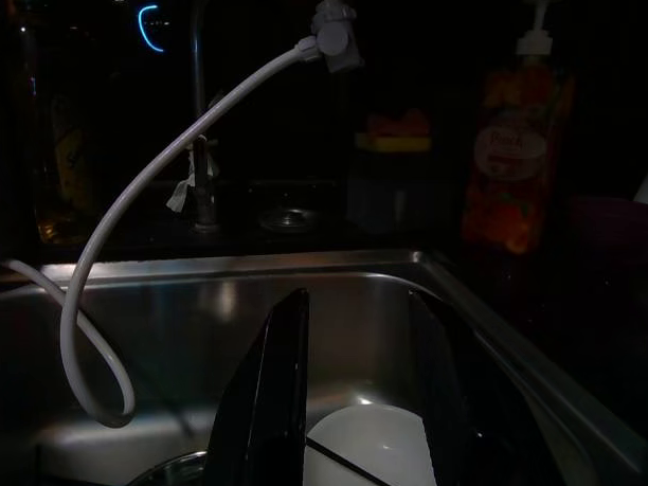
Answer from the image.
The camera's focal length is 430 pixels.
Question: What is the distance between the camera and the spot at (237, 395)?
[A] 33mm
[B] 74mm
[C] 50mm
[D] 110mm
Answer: B

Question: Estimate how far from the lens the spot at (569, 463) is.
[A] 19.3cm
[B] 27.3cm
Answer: B

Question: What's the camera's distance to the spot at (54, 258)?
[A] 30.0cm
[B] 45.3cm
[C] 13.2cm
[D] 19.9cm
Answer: B

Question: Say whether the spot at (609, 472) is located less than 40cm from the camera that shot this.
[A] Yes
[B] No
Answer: A

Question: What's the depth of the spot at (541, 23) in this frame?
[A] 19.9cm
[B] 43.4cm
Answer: B

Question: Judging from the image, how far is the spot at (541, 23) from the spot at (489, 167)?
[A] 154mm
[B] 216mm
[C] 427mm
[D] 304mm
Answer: A

